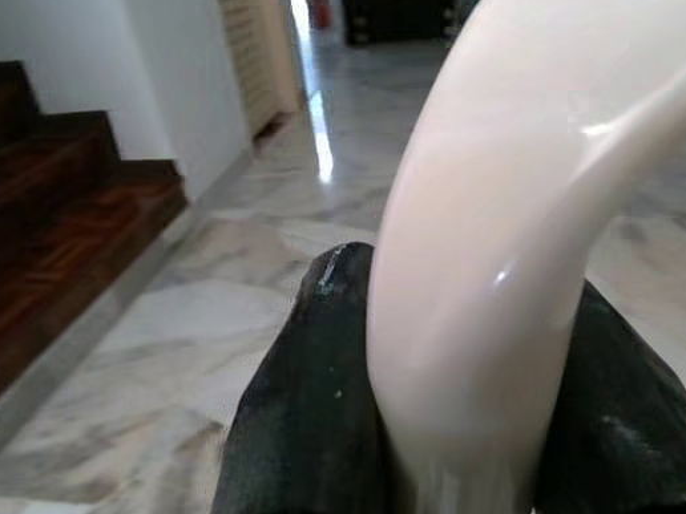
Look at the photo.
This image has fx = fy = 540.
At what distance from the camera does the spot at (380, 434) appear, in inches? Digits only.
2.3
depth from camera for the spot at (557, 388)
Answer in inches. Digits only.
2.3
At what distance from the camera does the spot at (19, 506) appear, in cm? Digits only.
96.8
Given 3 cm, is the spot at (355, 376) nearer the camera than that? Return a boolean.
false
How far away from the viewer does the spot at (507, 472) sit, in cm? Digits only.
6.0
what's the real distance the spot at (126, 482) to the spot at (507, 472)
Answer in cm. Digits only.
107.4
